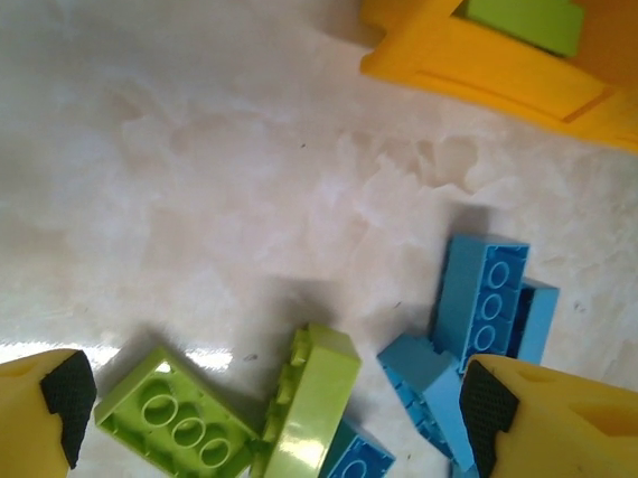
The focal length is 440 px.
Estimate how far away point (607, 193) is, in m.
0.27
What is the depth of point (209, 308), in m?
0.17
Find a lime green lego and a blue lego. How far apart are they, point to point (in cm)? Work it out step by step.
Lime green lego: at (318, 377), depth ≈ 16.2 cm
Blue lego: at (485, 265), depth ≈ 21.0 cm
Difference across the image ≈ 9.2 cm
Depth difference = 21.0 - 16.2 = 4.8 cm
Distance = √(difference across the image² + depth difference²) = √(9.2² + 4.8²) = 10.4 cm
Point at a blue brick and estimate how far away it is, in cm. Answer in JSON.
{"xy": [540, 298], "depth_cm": 21.0}
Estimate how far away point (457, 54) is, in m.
0.15
